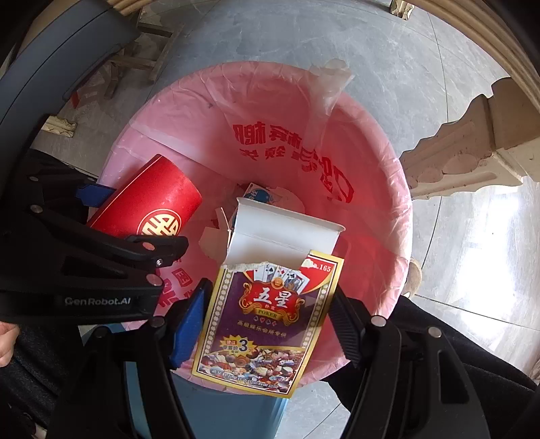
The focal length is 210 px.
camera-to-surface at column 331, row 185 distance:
219 mm
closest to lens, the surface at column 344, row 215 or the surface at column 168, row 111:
The surface at column 168, row 111
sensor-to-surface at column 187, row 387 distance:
202 mm
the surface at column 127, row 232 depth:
103 mm
